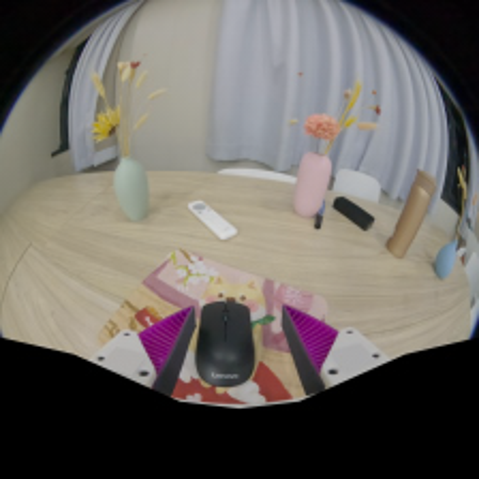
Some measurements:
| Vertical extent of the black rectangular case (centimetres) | 3 |
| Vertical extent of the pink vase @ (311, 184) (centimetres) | 14 |
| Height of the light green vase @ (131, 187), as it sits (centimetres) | 13 |
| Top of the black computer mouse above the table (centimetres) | 4 |
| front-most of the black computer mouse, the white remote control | black computer mouse |
